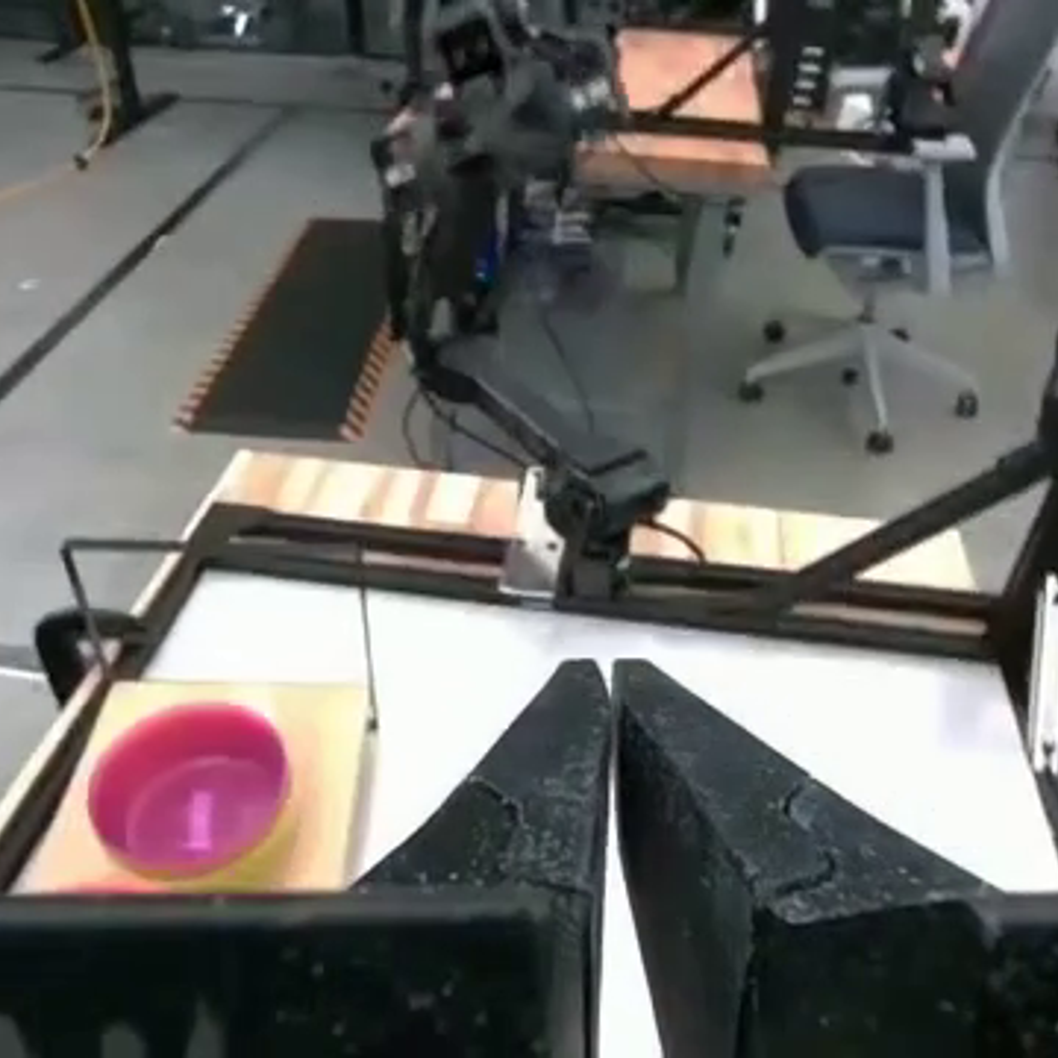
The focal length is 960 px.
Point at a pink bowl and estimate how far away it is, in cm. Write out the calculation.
Position in the image: (189, 792)
Opposite edges: (93, 815), (287, 766)
Size in pixels = sqrt((287 - 93)^2 + (815 - 766)^2) = 200 px
True size: about 11.8 cm
Distance = focal length * true size / size in pixels = 960 * 11.8 / 200 = 56.6 cm
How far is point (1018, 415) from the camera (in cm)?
285.7
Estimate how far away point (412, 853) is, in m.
0.06
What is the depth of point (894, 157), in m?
2.24
